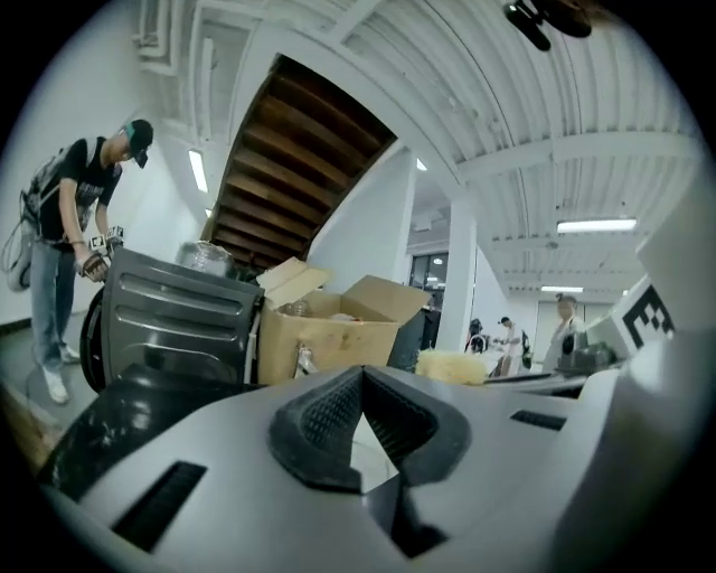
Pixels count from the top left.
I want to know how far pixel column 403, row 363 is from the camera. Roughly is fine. Approx. 4 ft.
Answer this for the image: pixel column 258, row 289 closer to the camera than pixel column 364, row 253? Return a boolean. True
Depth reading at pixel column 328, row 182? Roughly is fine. Approx. 5 ft.
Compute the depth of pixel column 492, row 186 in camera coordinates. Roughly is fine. Approx. 5 ft.
